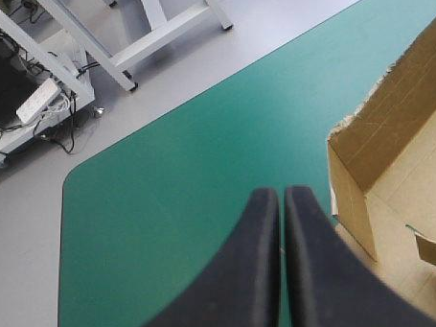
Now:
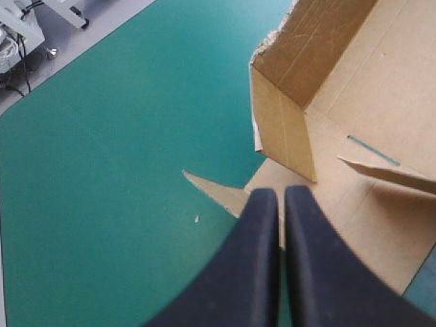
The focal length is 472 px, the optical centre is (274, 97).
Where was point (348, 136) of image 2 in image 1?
[406, 225]
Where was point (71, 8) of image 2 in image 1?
[124, 71]
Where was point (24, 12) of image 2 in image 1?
[80, 72]
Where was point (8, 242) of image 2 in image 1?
[65, 295]
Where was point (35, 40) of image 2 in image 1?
[86, 99]
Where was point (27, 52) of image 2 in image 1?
[76, 109]
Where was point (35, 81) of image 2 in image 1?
[79, 136]
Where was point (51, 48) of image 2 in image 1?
[98, 107]
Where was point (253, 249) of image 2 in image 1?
on the gripper
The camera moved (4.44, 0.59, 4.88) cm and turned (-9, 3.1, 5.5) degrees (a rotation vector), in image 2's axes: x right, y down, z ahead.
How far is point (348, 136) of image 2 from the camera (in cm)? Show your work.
Match in image 1: (406, 225)
Lens distortion: small
Corrected for the turn = (406, 225) rotated by (9, -3.1, -5.5) degrees = (383, 136)
Shift in x = 383 - 348 = 35 px
Pixels from centre = 383 - 274 = 109 px
Depth = (focal length × move right - pixels from centre × move ahead) / shift = (472 × 4.44 - 109 × 4.88) / 35 = (2095.68 - 531.92) / 35 = 1563.76 / 35 = 44.7 cm
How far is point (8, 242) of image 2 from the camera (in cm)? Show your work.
Match in image 1: (65, 295)
Lens distortion: small
Corrected for the turn = (65, 295) rotated by (9, -3.1, -5.5) degrees = (62, 236)
Shift in x = 62 - 8 = 54 px
Pixels from centre = 62 - 274 = -212 px
Depth = (focal length × move right - pixels from centre × move ahead) / shift = (472 × 4.44 - (-212) × 4.88) / 54 = (2095.68 - (-1034.56)) / 54 = 3130.24 / 54 = 58.0 cm
